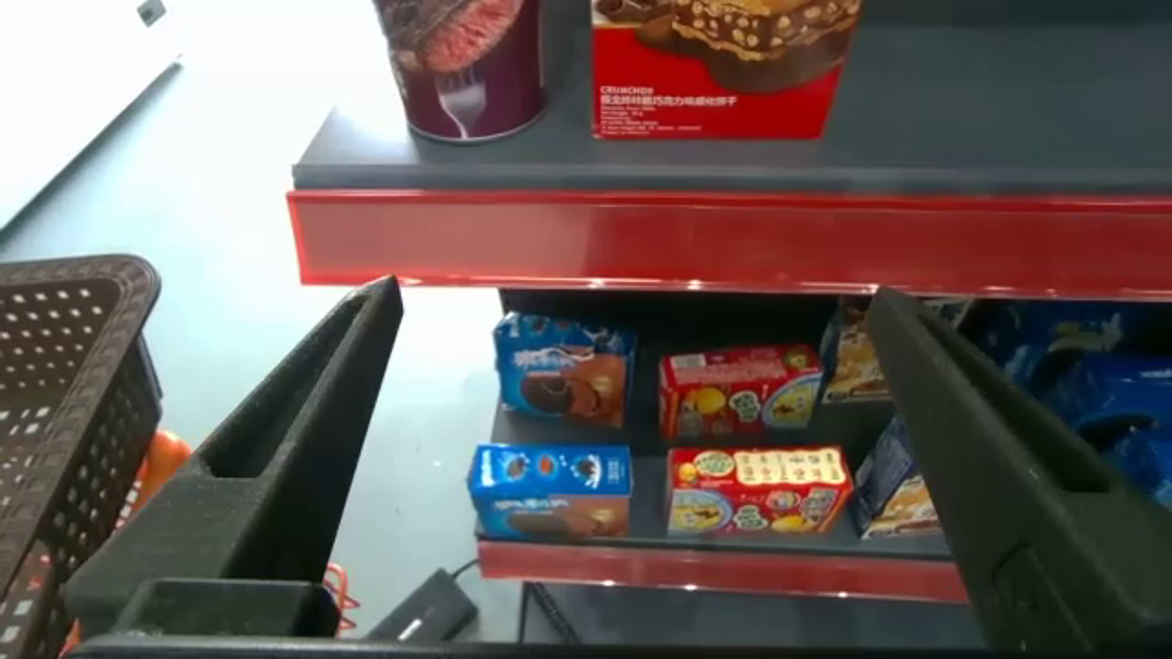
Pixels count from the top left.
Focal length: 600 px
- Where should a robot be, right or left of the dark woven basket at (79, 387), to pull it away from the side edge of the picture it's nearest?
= right
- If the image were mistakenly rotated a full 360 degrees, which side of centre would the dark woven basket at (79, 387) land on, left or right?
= left
